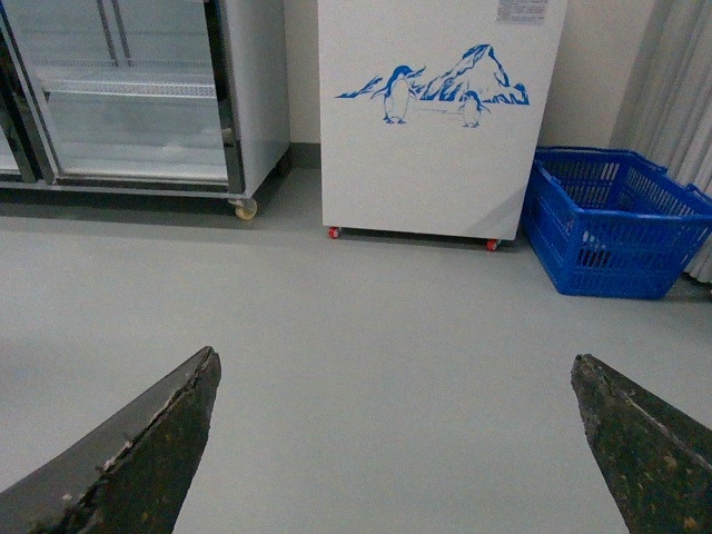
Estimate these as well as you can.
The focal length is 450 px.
From where the picture was taken, pixel (127,438) is about seven centimetres away.
The depth at pixel (328,78) is one hundred two centimetres.
From the camera's viewpoint, the farther of pixel (57,157) and pixel (188,392) is pixel (57,157).
From the lens, pixel (629,253) is about ninety-eight centimetres away.
In camera coordinates, pixel (424,121) has a depth of one hundred five centimetres.
The distance from the camera to pixel (603,197) comes out to one hundred twenty-seven centimetres.
A string stretched from pixel (424,121) to pixel (629,253) would measure fifty-five centimetres.
